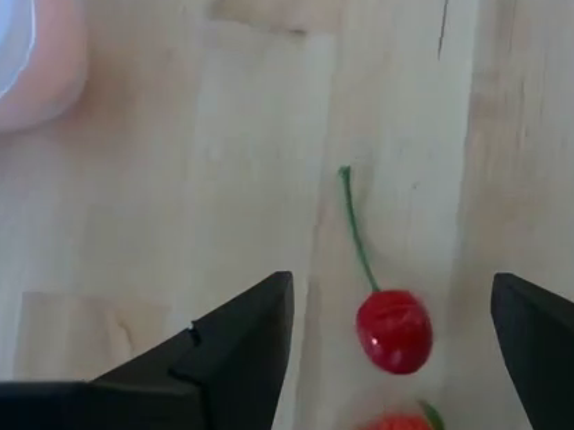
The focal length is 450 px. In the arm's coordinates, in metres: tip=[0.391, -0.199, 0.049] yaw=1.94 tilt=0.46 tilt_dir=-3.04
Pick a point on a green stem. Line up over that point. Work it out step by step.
Green stem: at (357, 230)
Where the gripper would land: (370, 283)
Offset right in the image ~ -0.004 m
Offset up in the image ~ 0.017 m
Image right, in the arm's axes = (cos(yaw), sin(yaw)) = (cos(1.94), sin(1.94)) = (-0.361, 0.933)
Image up, in the arm's axes = (-sin(yaw), cos(yaw)) = (-0.933, -0.361)
Move = offset right * image right + offset up * image up = -0.004 * (-0.361, 0.933) + 0.017 * (-0.933, -0.361) = (-0.014, -0.010) m
New position = tip + move = (0.391, -0.199) + (-0.014, -0.010) = (0.377, -0.209) m
Length of the move = sqrt((-0.014)**2 + (-0.010)**2) = 0.017 m
Lined up before the move (within 0.02 m)? 0.017 < 0.02, so yes
